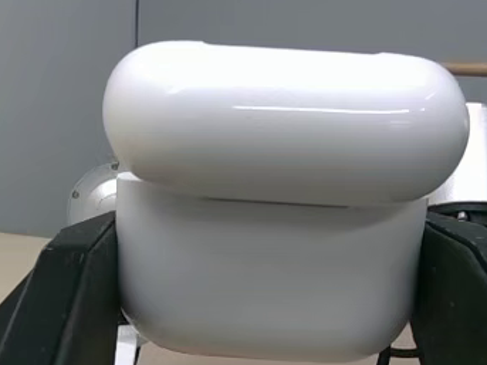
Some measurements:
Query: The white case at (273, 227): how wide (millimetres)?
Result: Around 47 mm.
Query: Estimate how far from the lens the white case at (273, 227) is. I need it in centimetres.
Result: Around 8.5 cm.
